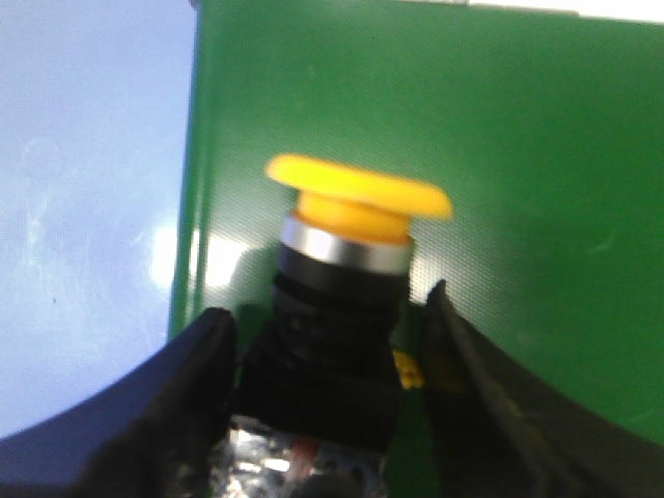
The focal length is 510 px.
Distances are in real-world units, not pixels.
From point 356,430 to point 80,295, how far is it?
10.2 cm

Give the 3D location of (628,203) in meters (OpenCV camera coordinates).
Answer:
(0.083, -0.006, 0.145)

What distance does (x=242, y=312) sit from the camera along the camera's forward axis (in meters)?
0.141

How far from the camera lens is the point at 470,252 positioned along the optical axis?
142 mm

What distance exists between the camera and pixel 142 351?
15.6cm

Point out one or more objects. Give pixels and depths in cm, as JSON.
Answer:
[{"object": "button", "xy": [337, 301], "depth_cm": 10.3}, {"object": "green mat", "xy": [498, 125], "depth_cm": 14.6}]

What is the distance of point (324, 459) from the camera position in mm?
105

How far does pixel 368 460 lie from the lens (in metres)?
0.105

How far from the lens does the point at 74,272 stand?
0.524ft

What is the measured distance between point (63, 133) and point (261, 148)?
69 millimetres

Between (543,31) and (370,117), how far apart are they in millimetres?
56

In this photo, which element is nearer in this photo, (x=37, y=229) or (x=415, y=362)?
(x=415, y=362)

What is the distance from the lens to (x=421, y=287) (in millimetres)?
141

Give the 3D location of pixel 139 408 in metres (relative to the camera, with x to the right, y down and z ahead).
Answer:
(-0.028, 0.026, 0.074)

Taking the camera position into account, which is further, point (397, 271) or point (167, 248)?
point (167, 248)

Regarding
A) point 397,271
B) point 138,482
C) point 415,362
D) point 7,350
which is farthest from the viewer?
point 7,350

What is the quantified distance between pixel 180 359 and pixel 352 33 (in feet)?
0.335

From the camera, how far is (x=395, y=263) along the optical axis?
4.17 inches
